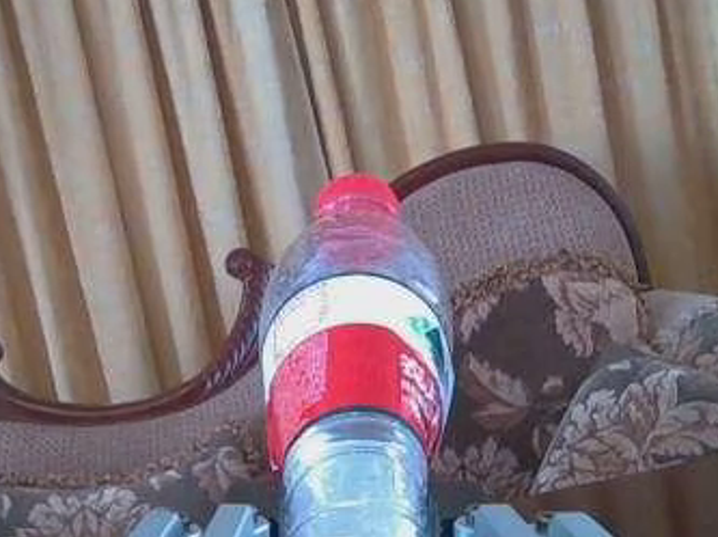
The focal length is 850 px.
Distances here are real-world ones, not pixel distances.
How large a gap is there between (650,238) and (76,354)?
1558mm

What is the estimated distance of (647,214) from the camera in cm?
230.2

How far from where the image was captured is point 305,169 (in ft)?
7.132

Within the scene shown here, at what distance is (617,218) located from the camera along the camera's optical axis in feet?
5.688

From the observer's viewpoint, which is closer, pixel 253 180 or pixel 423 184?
pixel 423 184

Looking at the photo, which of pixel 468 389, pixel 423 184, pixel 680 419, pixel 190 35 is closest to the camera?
pixel 680 419

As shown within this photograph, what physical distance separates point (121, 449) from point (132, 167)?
2.728 feet

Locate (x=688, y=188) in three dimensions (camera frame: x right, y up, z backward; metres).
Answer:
(0.880, 0.211, -2.318)

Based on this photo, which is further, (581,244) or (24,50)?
(24,50)

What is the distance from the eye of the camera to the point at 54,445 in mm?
1621

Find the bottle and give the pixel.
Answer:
[356,376]

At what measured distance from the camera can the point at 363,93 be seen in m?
2.240

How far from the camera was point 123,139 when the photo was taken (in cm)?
215.3

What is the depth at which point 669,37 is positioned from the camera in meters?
2.306

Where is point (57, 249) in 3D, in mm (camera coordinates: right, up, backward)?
(-787, 50, -2161)

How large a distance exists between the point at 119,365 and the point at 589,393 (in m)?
1.386

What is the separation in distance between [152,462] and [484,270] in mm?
740

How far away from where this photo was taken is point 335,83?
2209 mm
